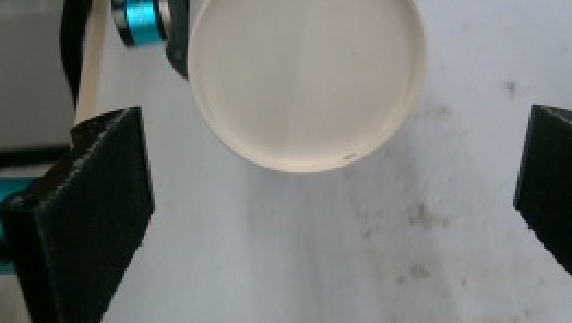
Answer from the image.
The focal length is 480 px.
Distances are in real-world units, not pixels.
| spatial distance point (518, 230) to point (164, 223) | 181 mm |
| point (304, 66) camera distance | 98 mm |
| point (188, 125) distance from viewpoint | 285 mm |
